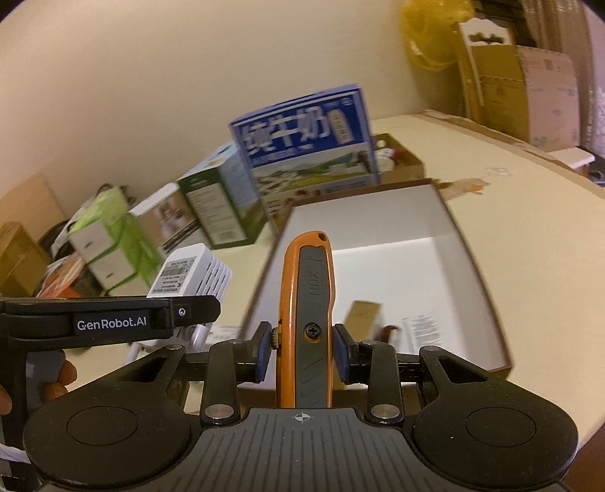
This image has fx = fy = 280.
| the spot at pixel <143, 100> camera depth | 37.7 in. |
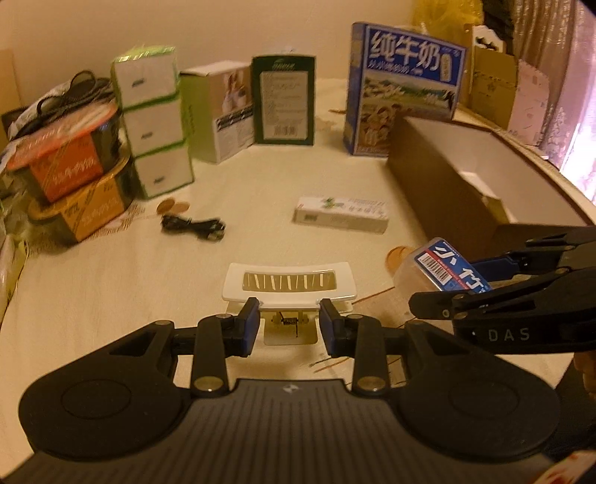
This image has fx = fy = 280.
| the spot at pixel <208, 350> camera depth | 3.0 in. |
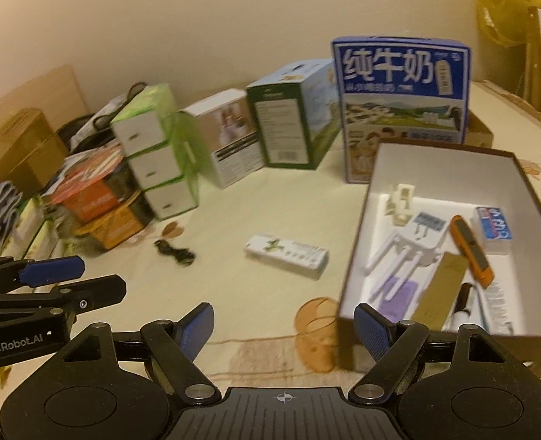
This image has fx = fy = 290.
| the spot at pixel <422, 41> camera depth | 13.3 in. |
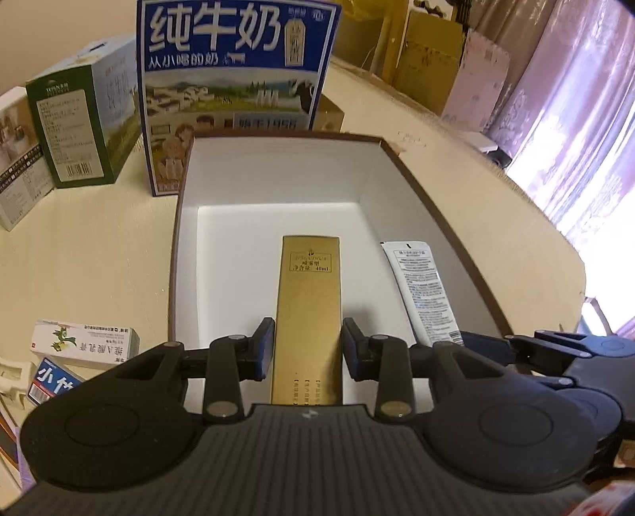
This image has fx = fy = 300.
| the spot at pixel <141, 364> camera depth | 3.1 in. |
